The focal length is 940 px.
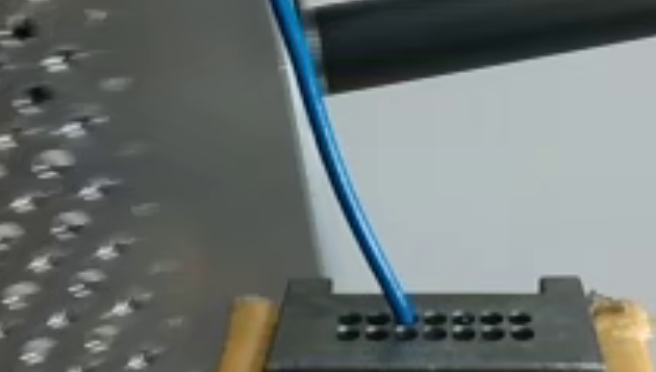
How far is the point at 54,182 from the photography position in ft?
0.96

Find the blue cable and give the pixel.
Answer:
(298, 57)

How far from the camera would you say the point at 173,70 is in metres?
0.28

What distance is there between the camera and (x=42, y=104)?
11.28 inches

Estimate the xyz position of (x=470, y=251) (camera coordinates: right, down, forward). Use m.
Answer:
(0.056, 0.026, 0.368)

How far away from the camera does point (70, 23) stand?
27.8 cm

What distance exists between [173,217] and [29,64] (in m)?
0.06

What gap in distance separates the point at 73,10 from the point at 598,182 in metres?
0.20

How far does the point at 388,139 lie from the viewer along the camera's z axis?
349mm

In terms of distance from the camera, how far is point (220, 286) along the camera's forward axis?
30.8cm

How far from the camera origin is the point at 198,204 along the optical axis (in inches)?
11.73

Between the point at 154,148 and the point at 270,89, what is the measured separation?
0.129 feet

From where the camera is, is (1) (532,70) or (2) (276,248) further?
(1) (532,70)

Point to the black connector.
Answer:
(432, 348)

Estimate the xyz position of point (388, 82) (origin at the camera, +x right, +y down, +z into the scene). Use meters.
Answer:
(0.021, -0.035, 0.319)

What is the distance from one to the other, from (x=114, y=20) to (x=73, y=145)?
0.131 feet

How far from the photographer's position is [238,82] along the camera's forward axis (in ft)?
0.94

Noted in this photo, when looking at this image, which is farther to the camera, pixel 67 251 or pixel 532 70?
pixel 532 70

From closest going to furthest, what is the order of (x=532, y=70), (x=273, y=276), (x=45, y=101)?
(x=45, y=101), (x=273, y=276), (x=532, y=70)
